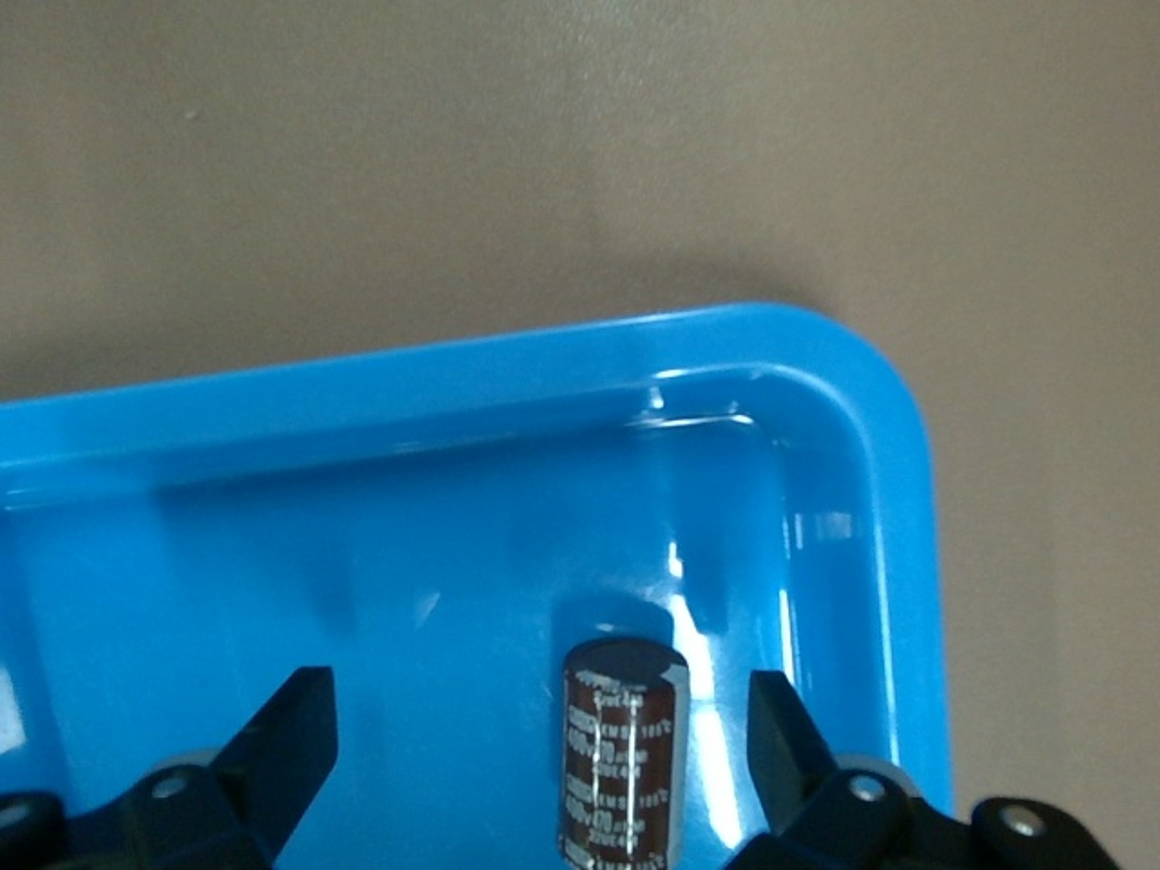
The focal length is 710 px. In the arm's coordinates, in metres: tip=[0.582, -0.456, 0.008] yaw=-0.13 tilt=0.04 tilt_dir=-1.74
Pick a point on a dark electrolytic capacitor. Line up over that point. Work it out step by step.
Dark electrolytic capacitor: at (626, 684)
Spot straight below the gripper: (545, 682)
Gap right in the picture ≈ 0.020 m
Gap up in the picture ≈ 0.012 m
Picture right, in the arm's axes = (cos(yaw), sin(yaw)) = (cos(-0.13), sin(-0.13)) = (0.992, -0.130)
Picture up, in the arm's axes = (-sin(yaw), cos(yaw)) = (0.130, 0.992)
Move = gap right · picture right + gap up · picture up = 0.020 · (0.992, -0.130) + 0.012 · (0.130, 0.992) = (0.021, 0.009) m
New position = tip + move = (0.582, -0.456) + (0.021, 0.009) = (0.603, -0.447) m
Length of the move = √(0.021² + 0.009²) = 0.023 m
Lined up to begin with (within 0.02 m)? 0.023 ≥ 0.02, so no
